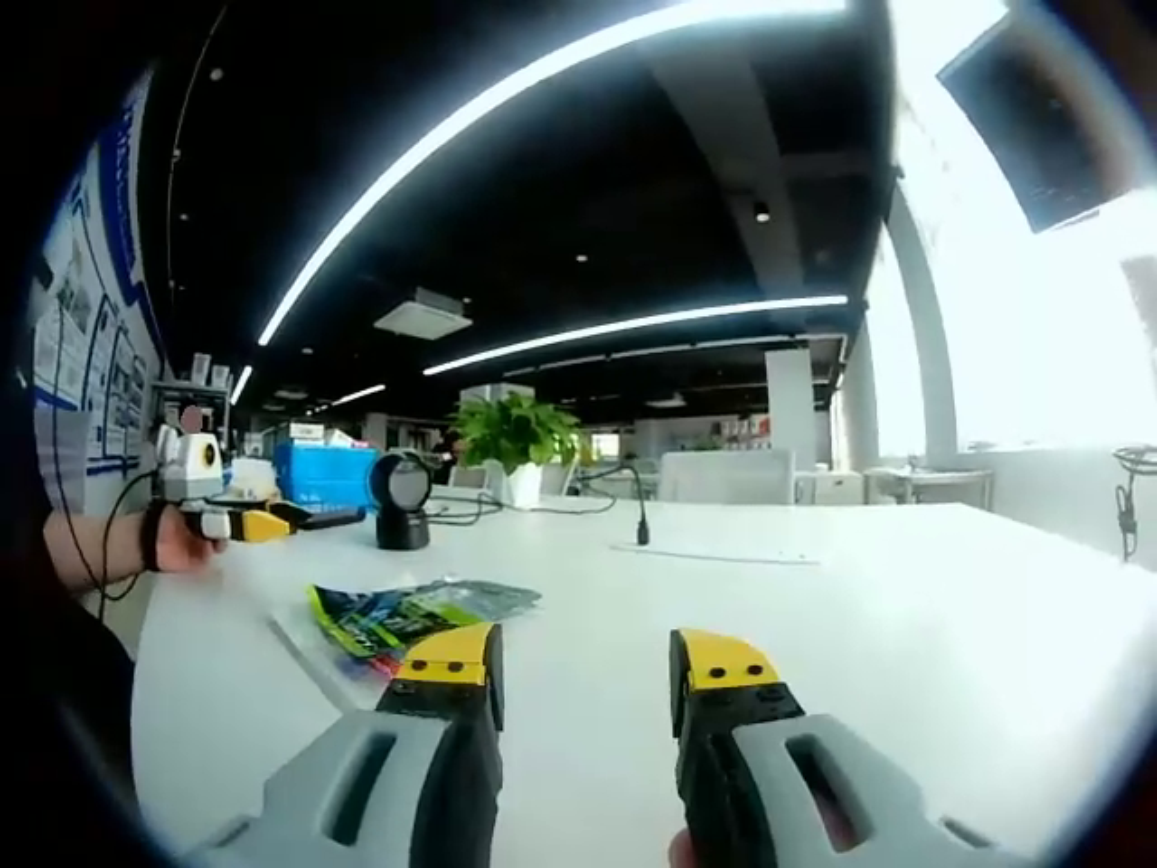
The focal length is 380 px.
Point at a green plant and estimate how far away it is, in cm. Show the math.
Location: (516, 429)
Edge pixels: (510, 395), (521, 463)
Apparent size = √((521 - 510)² + (463 - 395)²) = 69 px
Real size ≈ 18.0 cm
Distance from the camera = focal length × real size / apparent size = 380 × 18.0 / 69 = 99.1 cm
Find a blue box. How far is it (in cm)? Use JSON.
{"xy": [319, 478], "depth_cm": 62.8}
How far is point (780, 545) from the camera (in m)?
0.504
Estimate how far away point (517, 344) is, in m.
4.709
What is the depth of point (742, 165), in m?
1.928
